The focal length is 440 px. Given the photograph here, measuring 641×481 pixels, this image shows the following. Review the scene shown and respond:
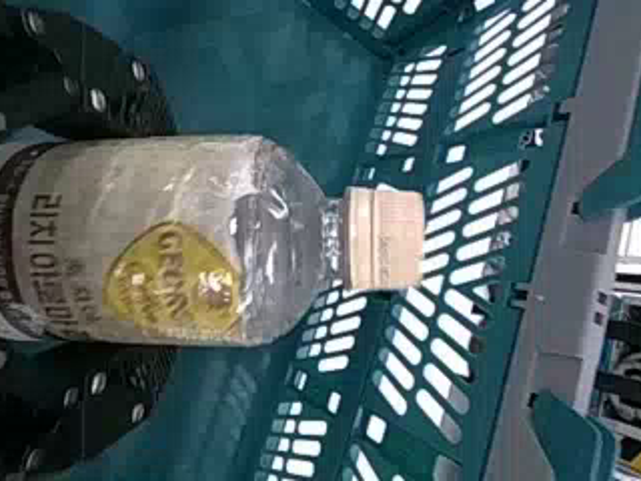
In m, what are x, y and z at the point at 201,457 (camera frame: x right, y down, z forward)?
(-0.087, 0.160, 0.323)

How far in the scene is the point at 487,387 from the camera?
18.6cm

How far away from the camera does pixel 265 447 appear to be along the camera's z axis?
1.081 ft

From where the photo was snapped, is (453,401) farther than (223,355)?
No

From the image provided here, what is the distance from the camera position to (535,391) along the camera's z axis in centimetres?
16.9

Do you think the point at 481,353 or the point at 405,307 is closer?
the point at 481,353

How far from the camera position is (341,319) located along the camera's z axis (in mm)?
306

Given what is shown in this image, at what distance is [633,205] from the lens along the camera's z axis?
170 millimetres

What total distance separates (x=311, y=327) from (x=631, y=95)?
25.1cm

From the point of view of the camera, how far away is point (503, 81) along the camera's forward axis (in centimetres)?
25.1

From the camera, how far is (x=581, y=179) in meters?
0.183

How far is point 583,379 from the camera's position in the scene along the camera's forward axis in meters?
0.159

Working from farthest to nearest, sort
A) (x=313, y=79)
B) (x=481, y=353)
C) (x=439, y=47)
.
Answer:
(x=313, y=79), (x=439, y=47), (x=481, y=353)

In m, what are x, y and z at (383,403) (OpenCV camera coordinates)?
(0.035, 0.091, 0.240)

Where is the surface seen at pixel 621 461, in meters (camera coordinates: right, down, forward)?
(1.085, 0.798, 1.505)

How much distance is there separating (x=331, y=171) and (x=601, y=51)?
0.218 metres

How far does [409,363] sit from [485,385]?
0.173 feet

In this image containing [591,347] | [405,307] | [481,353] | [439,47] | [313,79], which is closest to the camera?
[591,347]

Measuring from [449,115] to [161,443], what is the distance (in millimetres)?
301

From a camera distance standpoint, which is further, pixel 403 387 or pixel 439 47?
pixel 439 47

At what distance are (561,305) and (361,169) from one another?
0.754 ft

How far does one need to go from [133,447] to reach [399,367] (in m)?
0.196

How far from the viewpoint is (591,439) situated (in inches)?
5.73
